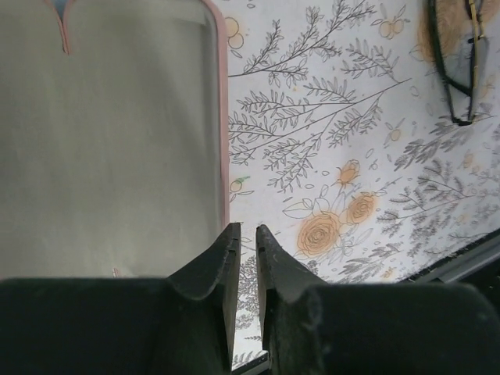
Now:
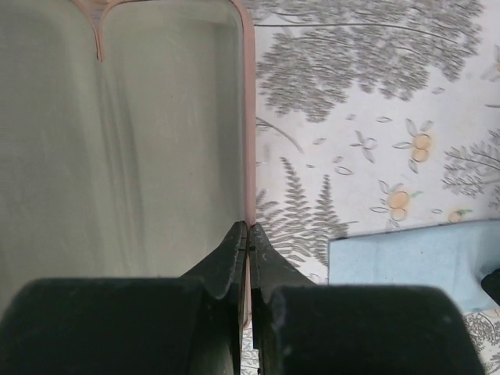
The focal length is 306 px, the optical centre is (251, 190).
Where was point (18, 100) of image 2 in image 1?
out of view
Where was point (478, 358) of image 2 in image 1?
on the gripper
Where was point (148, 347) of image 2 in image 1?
on the gripper
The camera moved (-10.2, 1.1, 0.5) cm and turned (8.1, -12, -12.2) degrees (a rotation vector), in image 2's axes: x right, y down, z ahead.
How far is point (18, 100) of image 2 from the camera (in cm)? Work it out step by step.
In image 1: out of view, so can't triangulate
Depth by eye: about 14.7 cm
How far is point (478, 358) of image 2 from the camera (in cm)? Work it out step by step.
In image 1: it moves with the camera, so can't triangulate
Depth by eye: about 3.0 cm
